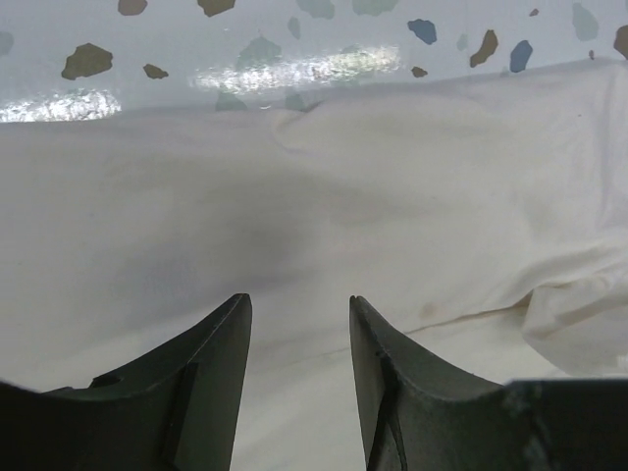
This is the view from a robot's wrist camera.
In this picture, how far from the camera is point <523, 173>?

Depth: 21.2 centimetres.

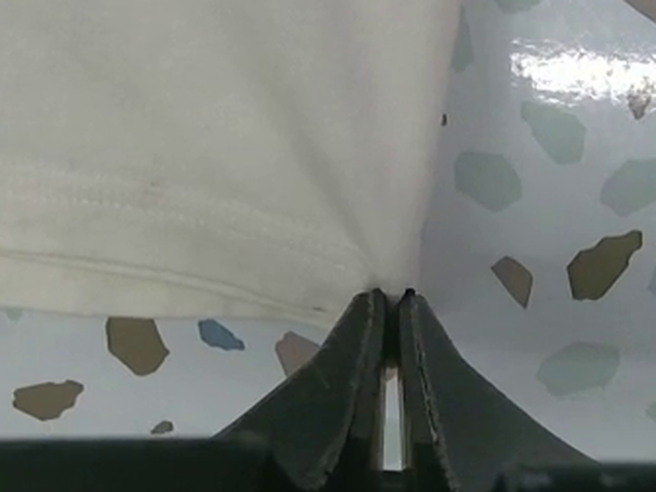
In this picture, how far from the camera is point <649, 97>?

Depth: 15.1 centimetres.

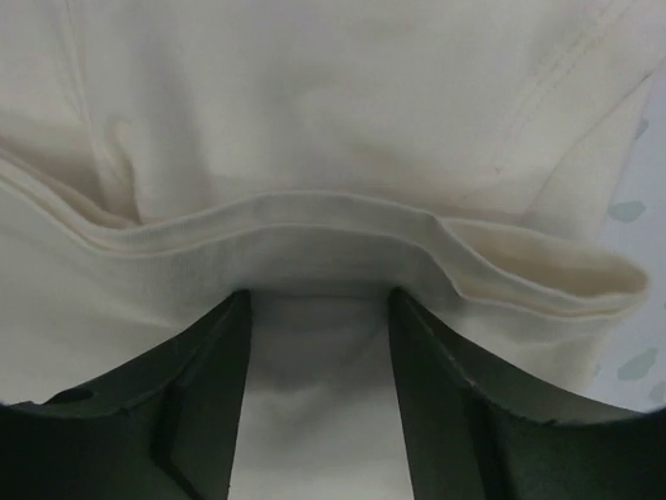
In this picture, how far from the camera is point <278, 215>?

Depth: 12.8 centimetres.

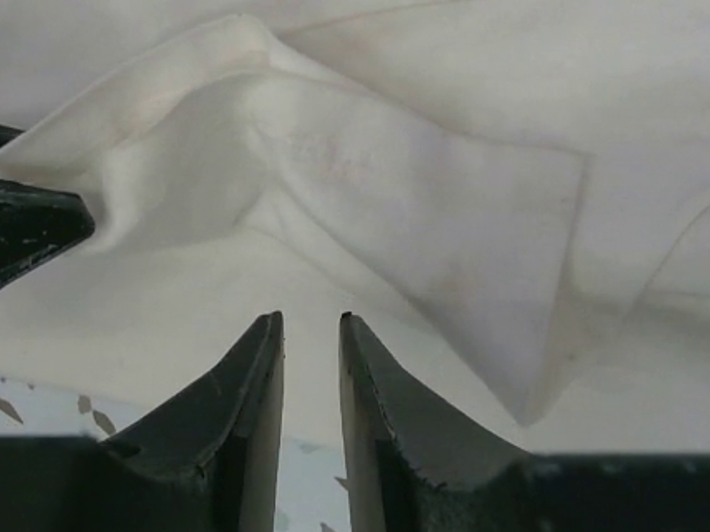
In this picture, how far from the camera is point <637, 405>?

Depth: 19.4 centimetres.

